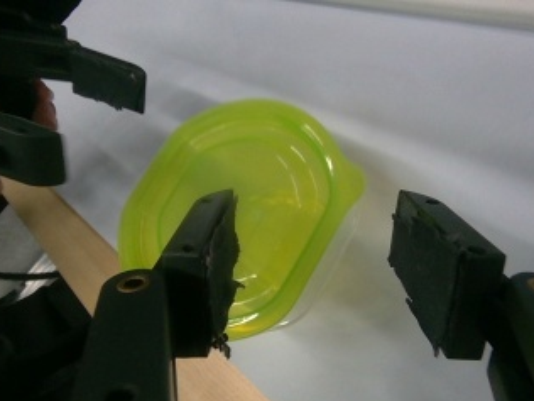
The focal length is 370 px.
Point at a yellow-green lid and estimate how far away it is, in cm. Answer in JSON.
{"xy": [247, 203], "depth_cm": 15.1}
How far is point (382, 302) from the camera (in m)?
0.17
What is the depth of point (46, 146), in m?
0.14
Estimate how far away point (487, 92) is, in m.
0.19
